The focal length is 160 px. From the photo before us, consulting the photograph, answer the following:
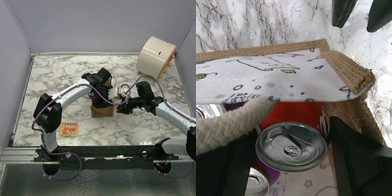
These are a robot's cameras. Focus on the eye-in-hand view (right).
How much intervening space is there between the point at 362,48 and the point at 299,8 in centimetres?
9.6

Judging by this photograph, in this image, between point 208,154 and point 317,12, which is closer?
point 208,154

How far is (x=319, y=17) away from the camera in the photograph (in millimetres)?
200

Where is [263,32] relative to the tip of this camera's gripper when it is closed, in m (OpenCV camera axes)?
(-0.040, -0.105, 0.061)

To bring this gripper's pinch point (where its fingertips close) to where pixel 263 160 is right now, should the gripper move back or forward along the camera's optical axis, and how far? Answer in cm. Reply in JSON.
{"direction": "back", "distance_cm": 3.2}

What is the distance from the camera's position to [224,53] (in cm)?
21.8

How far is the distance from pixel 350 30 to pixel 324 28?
0.033m

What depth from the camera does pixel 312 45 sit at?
0.683ft

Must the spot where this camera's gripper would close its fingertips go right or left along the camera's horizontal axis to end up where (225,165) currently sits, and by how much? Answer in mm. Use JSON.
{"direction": "left", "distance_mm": 35}

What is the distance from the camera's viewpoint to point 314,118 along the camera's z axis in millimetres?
117

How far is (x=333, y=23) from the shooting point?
97 millimetres

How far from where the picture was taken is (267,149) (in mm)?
117

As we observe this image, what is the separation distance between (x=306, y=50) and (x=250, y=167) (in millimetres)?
151

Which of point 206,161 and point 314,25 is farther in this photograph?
point 314,25

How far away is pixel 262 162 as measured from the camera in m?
0.127

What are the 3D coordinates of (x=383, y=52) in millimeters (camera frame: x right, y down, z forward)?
(122, -62, 211)

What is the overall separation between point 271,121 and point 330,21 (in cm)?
15.7

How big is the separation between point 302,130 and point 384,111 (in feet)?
0.616

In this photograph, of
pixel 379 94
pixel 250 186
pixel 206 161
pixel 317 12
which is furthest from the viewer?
pixel 379 94

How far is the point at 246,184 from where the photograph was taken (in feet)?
0.369

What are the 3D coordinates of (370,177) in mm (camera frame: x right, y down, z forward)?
(29, 30, 59)

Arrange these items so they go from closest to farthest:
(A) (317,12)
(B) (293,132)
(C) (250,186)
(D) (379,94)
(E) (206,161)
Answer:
1. (E) (206,161)
2. (B) (293,132)
3. (C) (250,186)
4. (A) (317,12)
5. (D) (379,94)

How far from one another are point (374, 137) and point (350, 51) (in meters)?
0.147

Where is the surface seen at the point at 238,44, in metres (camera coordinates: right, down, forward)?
(-0.074, -0.071, 0.217)

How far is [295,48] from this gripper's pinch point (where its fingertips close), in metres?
0.105

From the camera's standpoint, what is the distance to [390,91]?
0.756ft

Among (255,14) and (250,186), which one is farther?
(255,14)
